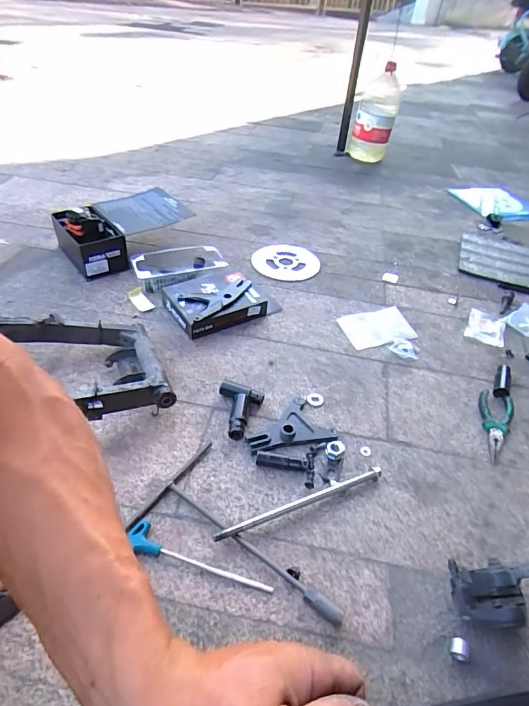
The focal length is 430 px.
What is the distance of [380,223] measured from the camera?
1276 mm

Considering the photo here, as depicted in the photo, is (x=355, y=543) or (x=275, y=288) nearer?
(x=355, y=543)

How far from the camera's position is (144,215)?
1034 millimetres

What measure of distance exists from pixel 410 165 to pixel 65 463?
178.8 cm

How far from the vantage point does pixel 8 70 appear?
2.211 meters

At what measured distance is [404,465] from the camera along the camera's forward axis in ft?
2.187

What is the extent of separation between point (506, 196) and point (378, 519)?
134.5cm

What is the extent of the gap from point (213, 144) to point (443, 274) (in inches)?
39.90

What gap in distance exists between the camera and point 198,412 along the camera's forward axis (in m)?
0.711

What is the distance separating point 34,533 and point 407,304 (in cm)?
90.9

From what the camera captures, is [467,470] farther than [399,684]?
Yes

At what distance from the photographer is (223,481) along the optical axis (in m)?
0.622

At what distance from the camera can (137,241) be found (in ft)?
3.539

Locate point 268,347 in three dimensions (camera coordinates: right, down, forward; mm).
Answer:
(7, -11, 843)

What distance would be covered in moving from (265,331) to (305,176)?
897mm

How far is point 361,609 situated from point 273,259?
785 mm

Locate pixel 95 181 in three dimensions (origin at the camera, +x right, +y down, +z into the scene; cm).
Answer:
(-51.6, -52.4, 131.6)

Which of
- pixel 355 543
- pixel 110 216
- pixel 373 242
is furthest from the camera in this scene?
pixel 373 242

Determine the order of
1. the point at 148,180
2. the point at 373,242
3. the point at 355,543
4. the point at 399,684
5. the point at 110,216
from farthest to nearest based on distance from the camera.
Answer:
the point at 148,180, the point at 373,242, the point at 110,216, the point at 355,543, the point at 399,684

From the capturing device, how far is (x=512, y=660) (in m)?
0.485

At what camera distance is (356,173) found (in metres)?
1.577

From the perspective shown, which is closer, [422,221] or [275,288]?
[275,288]

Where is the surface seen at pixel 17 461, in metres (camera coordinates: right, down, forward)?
(-0.132, 0.058, 0.231)
